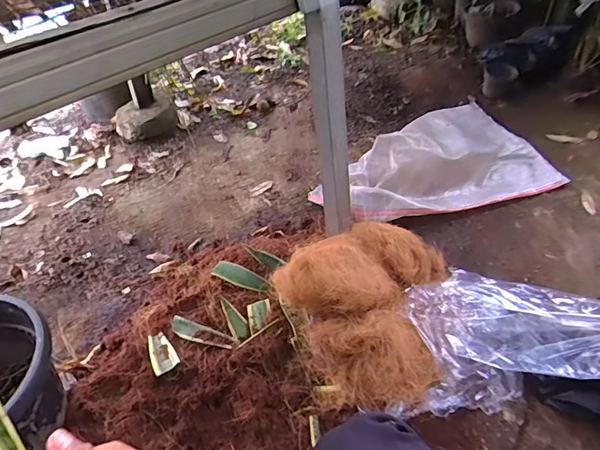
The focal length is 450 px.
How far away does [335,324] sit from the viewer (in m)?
0.86

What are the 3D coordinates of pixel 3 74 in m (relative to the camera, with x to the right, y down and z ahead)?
(-0.345, -0.174, 0.521)

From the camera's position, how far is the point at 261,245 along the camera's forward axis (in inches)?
46.47

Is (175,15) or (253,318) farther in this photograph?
(253,318)

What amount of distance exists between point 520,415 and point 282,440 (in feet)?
1.55

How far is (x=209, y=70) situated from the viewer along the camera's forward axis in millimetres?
2084

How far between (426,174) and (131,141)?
1054 millimetres

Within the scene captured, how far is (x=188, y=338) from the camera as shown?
3.297ft

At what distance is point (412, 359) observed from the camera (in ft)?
2.68

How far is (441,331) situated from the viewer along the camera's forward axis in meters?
0.88

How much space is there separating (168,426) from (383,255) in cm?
55.3

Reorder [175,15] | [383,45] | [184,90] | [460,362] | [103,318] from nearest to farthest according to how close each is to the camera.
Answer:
[175,15] < [460,362] < [103,318] < [184,90] < [383,45]

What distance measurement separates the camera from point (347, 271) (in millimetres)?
847

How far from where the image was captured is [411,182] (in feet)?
4.37

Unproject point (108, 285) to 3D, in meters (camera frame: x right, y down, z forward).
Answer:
(-0.508, 0.160, 1.189)

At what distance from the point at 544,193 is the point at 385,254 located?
29.78 inches

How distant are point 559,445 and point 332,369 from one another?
1.447 feet

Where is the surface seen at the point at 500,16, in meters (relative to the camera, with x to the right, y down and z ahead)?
(0.915, -0.950, 2.042)

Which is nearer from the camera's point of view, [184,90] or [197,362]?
[197,362]

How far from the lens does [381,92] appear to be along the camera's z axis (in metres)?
1.84

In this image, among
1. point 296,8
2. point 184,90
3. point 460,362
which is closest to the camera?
point 296,8

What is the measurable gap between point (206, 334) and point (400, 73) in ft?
5.01

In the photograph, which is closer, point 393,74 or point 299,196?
point 299,196
